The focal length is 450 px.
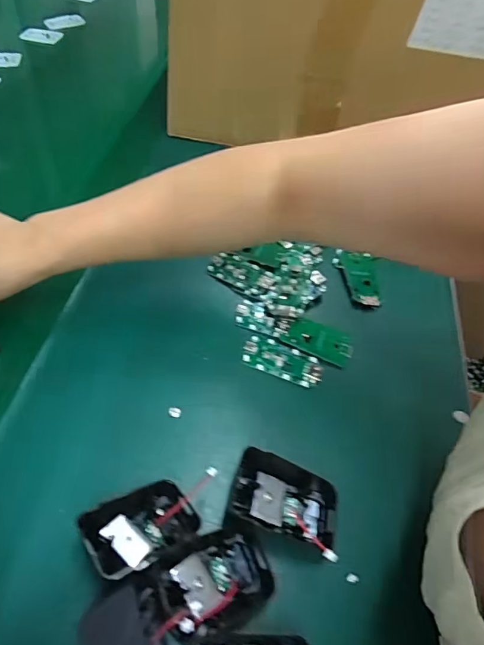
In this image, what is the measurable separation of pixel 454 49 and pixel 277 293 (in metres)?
0.29

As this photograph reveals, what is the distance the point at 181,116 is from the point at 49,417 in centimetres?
39.5

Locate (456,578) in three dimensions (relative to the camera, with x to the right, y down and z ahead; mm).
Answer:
(90, 109, 213)

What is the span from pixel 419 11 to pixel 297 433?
0.41 m

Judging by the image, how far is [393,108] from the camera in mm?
512

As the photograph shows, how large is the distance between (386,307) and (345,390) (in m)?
0.09

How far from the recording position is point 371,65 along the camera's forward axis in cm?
47.7

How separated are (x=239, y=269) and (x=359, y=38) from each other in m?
0.27

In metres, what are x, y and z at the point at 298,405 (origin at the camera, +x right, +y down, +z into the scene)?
(0.047, 0.072, 0.415)

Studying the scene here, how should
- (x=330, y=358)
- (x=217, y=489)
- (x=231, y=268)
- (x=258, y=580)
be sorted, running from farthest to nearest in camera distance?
(x=231, y=268) → (x=330, y=358) → (x=217, y=489) → (x=258, y=580)

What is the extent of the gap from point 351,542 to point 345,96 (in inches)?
17.44

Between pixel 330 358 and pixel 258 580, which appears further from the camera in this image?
pixel 330 358

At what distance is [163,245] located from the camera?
32.9cm

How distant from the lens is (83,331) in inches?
14.49

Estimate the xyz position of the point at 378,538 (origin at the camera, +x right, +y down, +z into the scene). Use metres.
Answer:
(0.100, 0.162, 0.367)

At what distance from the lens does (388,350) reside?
16.61 inches

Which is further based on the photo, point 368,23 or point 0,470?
point 368,23

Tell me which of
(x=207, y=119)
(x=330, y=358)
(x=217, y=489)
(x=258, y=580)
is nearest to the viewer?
(x=258, y=580)

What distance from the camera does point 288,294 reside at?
0.41 metres

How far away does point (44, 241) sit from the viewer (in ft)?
0.99

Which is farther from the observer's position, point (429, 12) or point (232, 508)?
point (429, 12)

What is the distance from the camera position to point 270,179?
0.988ft

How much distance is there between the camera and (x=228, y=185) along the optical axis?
12.05 inches
